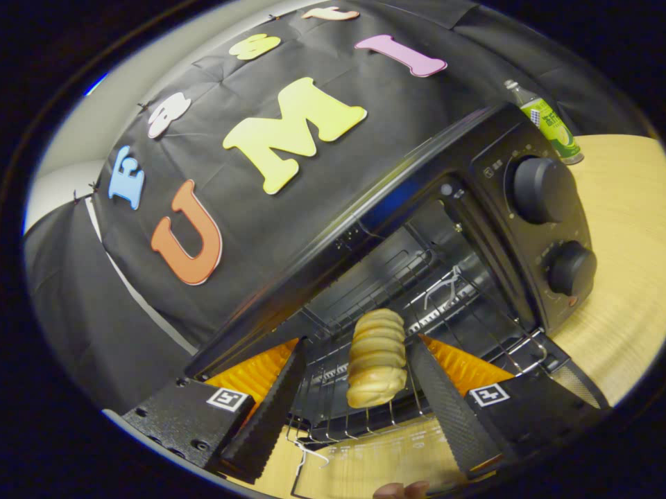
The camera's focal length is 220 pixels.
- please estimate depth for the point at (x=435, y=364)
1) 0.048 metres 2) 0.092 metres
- 2) 0.092 metres
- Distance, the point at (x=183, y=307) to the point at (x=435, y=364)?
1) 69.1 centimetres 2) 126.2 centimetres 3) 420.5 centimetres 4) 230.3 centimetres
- 1) 69.1 centimetres
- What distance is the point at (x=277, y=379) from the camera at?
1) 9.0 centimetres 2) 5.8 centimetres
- 1) 9.0 centimetres
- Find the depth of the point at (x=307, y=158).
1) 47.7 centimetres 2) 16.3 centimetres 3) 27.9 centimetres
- 1) 47.7 centimetres
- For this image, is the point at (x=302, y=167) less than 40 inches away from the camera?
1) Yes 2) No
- 1) Yes
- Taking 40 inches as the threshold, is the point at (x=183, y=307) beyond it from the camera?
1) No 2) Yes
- 1) No
